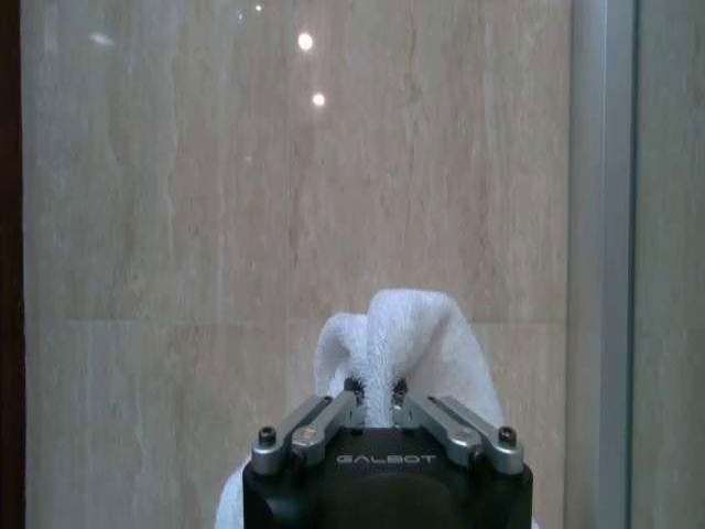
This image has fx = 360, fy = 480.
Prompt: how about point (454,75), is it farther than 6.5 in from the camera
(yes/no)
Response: Yes.

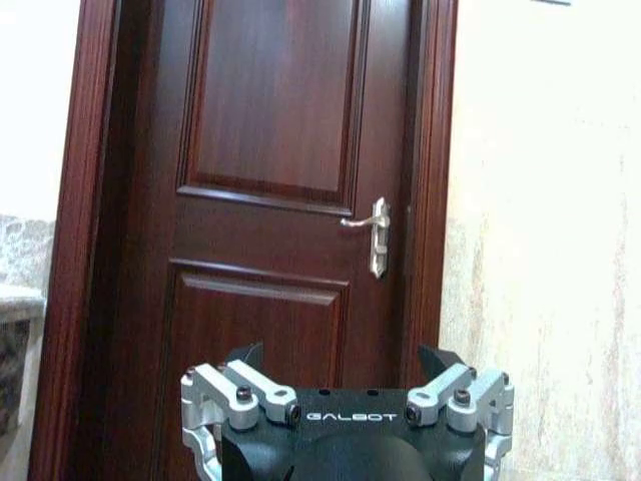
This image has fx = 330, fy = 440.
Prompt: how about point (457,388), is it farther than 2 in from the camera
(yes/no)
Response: Yes.

